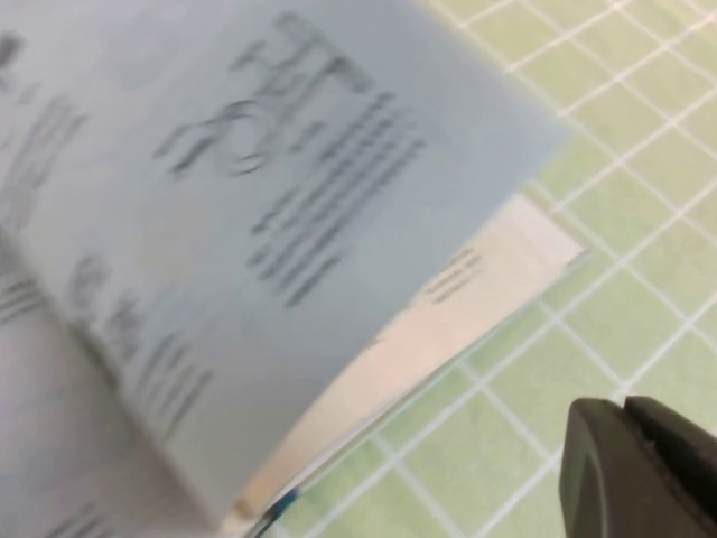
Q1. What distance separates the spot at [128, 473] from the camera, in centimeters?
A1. 21 cm

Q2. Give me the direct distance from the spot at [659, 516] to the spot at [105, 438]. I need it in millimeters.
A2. 184 mm

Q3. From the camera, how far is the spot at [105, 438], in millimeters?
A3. 218 mm

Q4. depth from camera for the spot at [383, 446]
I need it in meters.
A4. 0.25 m

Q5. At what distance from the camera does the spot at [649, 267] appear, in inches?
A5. 13 in

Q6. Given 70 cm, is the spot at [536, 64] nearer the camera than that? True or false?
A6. true

